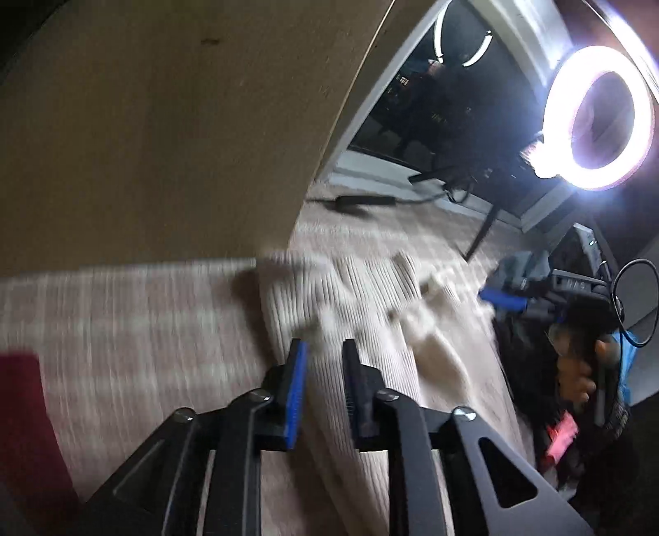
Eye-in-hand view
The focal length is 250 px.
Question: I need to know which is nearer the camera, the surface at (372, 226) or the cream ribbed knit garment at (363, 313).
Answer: The cream ribbed knit garment at (363, 313)

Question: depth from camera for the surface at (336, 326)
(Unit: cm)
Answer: 16.5 centimeters

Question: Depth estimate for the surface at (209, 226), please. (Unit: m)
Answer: 0.168 meters

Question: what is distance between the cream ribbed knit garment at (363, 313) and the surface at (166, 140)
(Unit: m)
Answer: 0.171 meters

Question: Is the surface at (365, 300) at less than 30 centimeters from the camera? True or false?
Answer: True

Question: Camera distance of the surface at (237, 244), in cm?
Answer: 19.2 centimeters

